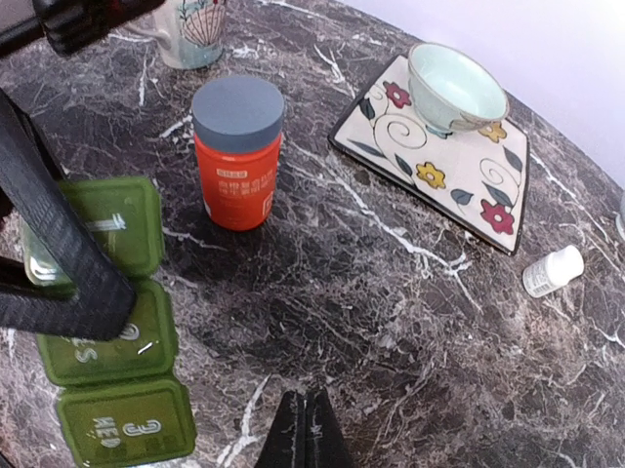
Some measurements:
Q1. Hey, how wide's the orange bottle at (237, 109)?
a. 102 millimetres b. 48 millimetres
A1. b

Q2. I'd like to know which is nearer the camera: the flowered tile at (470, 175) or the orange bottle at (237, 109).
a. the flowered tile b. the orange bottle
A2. b

